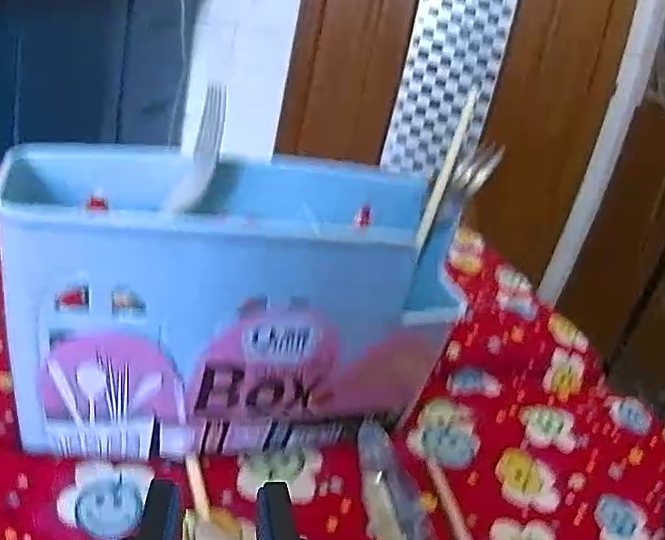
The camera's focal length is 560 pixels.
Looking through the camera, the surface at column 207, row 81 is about 156.2 cm away.
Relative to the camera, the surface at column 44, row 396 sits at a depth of 18.1 cm.
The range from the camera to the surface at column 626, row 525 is 24.2 cm.
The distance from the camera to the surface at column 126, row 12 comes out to 109.8 cm.
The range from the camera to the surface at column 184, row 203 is 20.5 cm.
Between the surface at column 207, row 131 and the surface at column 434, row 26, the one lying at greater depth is the surface at column 434, row 26.
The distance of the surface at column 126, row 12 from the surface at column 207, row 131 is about 111.1 cm.
